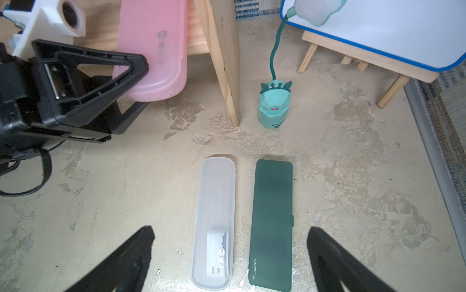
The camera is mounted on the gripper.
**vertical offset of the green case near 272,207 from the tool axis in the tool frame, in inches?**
It's 5.6 inches down.

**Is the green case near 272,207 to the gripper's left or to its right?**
Hmm, right.

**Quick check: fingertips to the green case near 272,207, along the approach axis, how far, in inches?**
Still 6.2 inches.

